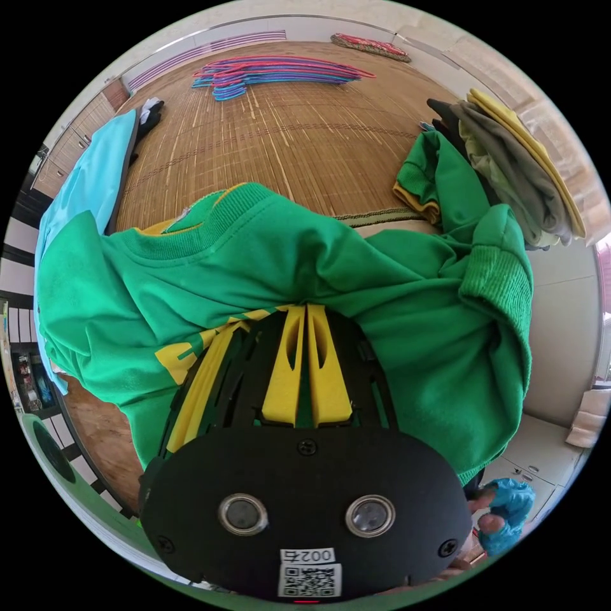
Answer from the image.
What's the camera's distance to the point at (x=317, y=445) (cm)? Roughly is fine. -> 5 cm.
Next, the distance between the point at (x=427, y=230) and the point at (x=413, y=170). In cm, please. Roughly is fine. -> 10 cm.
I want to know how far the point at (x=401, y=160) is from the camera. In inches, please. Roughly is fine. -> 9 in.
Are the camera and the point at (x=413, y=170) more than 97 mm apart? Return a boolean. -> True
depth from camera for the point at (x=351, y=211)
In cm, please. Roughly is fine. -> 21 cm.
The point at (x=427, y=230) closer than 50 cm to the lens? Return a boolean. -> True
